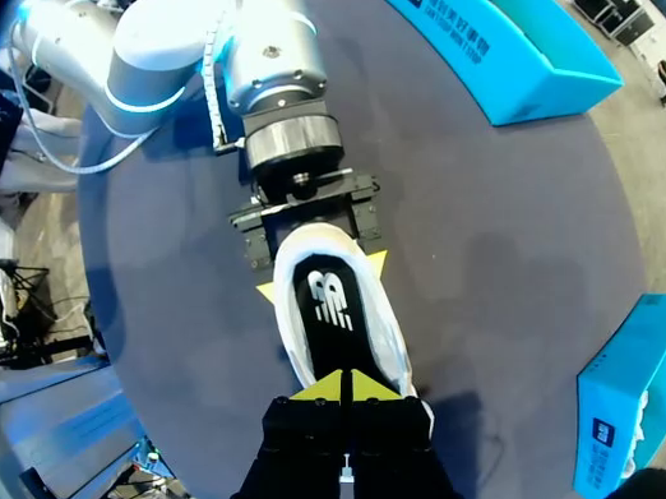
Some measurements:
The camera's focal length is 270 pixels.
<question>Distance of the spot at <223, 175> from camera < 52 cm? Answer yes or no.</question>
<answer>Yes</answer>
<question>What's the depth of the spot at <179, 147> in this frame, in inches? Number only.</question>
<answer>12.0</answer>
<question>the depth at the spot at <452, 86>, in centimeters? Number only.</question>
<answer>31.0</answer>
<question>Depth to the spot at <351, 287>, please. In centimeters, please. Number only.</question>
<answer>24.0</answer>
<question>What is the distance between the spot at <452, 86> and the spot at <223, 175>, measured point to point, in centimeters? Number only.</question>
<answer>33.4</answer>
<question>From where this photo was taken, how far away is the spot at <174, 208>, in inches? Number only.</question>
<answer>11.6</answer>
